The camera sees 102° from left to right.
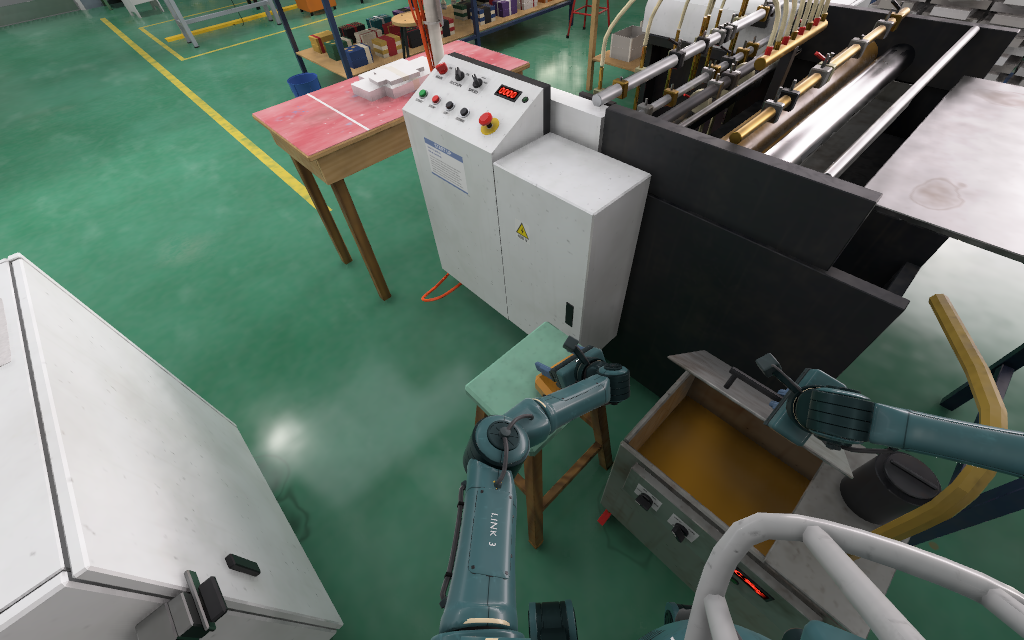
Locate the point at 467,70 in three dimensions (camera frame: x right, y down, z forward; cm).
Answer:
(-13.8, -77.3, 128.9)

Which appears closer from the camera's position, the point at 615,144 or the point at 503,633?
the point at 503,633

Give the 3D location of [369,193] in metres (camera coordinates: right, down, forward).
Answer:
(-0.934, -0.829, 2.728)

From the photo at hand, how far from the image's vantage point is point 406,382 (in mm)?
1772

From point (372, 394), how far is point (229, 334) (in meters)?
0.86

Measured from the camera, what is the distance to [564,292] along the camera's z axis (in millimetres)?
1258

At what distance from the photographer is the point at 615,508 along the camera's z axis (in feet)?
3.98

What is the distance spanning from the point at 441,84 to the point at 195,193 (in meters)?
2.48

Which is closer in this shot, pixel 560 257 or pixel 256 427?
pixel 560 257

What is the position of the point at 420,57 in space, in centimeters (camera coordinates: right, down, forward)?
(-41.3, -118.4, 187.7)

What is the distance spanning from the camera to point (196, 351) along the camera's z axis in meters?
1.95

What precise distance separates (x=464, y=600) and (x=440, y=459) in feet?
3.78

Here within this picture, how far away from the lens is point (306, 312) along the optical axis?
2.07m

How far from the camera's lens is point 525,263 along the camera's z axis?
4.365 ft

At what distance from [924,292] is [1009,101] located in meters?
0.99

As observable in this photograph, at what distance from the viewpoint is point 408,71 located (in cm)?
173.0

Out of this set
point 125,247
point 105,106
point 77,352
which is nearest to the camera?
point 77,352

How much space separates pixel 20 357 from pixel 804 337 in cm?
154.3

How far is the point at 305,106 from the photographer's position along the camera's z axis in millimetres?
1697

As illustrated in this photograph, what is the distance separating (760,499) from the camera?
103.7 centimetres

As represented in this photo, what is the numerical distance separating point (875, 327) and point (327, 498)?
1667mm

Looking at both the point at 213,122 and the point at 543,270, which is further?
the point at 213,122

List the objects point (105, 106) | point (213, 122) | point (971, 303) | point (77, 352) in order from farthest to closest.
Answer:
point (105, 106) → point (213, 122) → point (971, 303) → point (77, 352)
